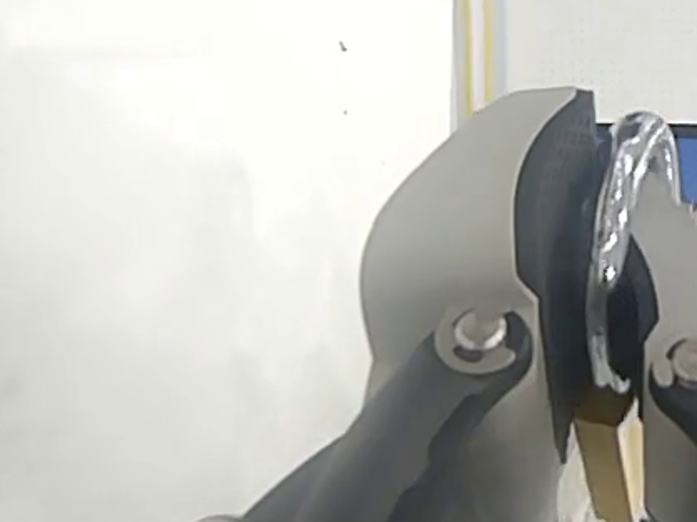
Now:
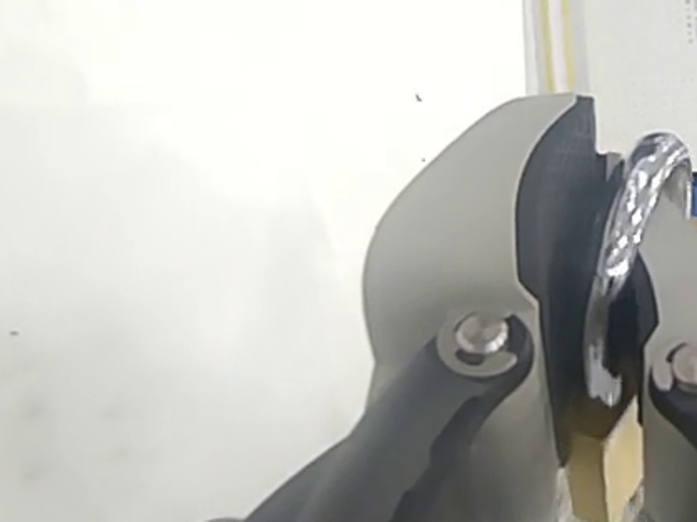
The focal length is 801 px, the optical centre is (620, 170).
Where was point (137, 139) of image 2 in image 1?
[52, 89]
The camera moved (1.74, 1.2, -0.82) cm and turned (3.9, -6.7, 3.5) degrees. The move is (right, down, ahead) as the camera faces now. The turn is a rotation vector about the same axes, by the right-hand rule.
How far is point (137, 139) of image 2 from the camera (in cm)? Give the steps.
Same point in image 1: (52, 89)
Lens distortion: too large to triangulate
Depth by eye ≈ 25.8 cm
